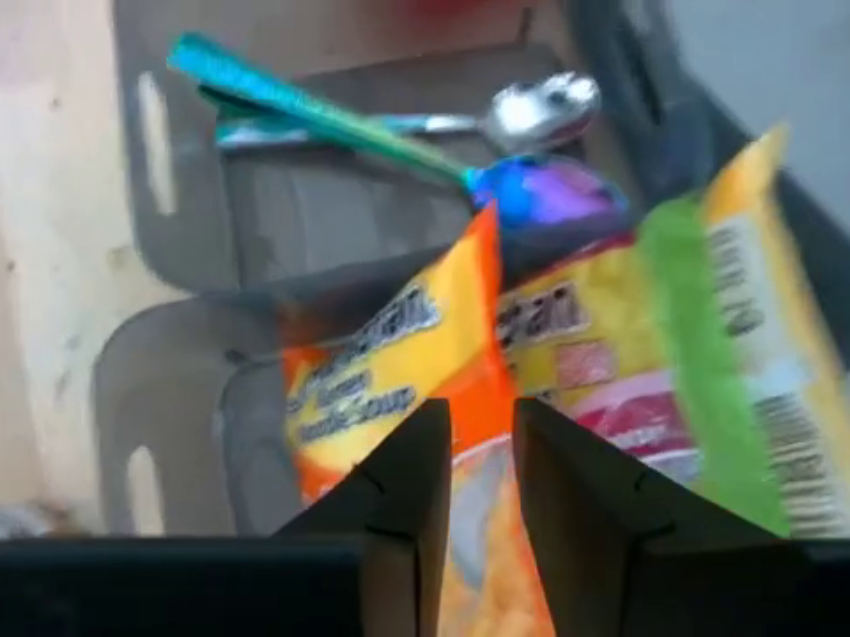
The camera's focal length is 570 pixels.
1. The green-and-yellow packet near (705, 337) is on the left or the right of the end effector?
Right.
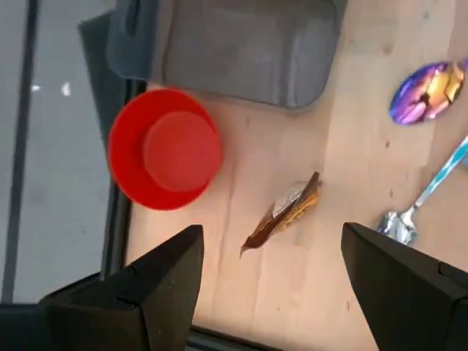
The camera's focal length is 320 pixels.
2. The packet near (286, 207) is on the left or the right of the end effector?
Right.
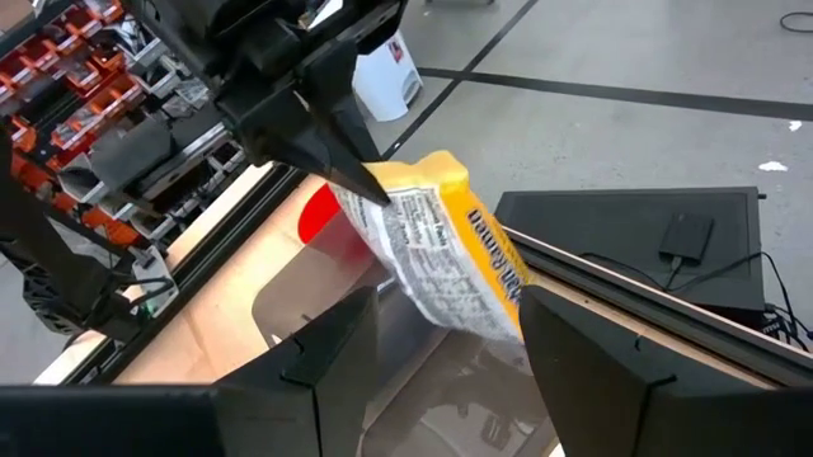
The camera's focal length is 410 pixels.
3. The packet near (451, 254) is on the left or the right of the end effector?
Right.
